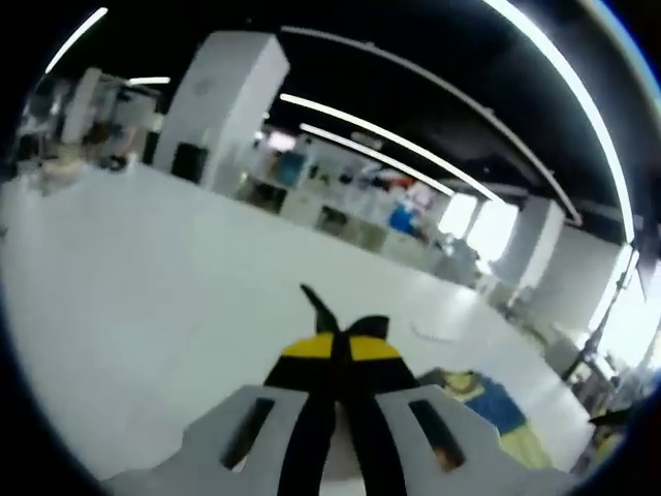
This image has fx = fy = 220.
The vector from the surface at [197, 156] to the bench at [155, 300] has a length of 220.6 centimeters.
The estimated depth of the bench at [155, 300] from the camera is 26.4 centimeters.
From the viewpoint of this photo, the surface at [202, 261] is 43.4 centimeters away.
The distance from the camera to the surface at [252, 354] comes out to 28.1 centimeters.
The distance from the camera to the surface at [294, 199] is 225.7 centimeters.
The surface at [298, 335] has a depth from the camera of 36.7 centimeters.
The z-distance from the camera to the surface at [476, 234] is 541.9 centimeters.
